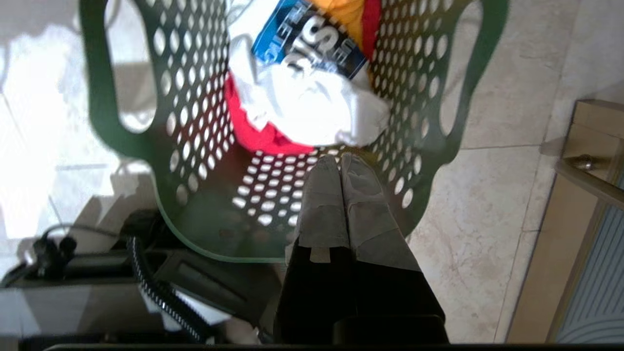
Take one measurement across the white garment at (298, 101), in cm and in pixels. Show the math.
Actual size ~ 22.5 cm
Edge pixels: (232, 73), (377, 135)
Size in pixels = sqrt((377 - 232)**2 + (135 - 73)**2) = 158 px
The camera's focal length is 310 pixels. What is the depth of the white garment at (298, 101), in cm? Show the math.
Depth = focal length * actual size / size in pixels = 310 * 22.5 / 158 = 44.1 cm
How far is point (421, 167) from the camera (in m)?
0.318
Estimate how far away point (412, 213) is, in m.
0.327
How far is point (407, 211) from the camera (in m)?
0.336
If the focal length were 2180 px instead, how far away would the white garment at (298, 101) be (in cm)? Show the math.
Depth = focal length * actual size / size in pixels = 2180 * 22.5 / 158 = 310.4 cm
